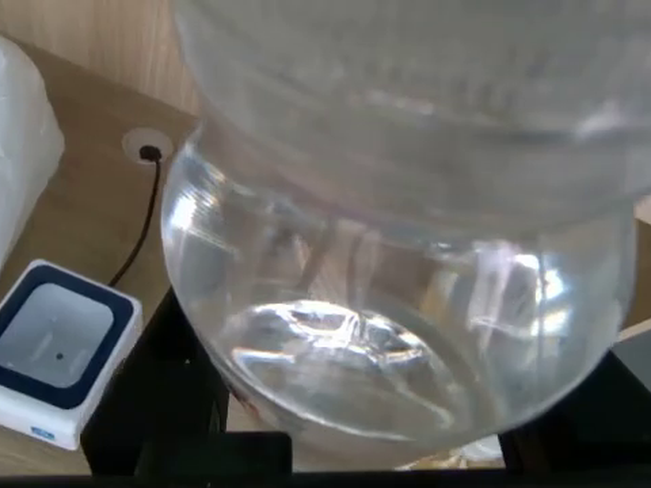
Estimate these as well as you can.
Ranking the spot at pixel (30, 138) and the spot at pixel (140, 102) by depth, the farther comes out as the spot at pixel (140, 102).
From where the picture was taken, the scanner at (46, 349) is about 321mm away.
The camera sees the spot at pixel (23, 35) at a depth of 506mm.
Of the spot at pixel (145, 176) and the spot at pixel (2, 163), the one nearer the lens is the spot at pixel (2, 163).
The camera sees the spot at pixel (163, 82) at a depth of 525mm.
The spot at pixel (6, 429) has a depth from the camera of 333mm.
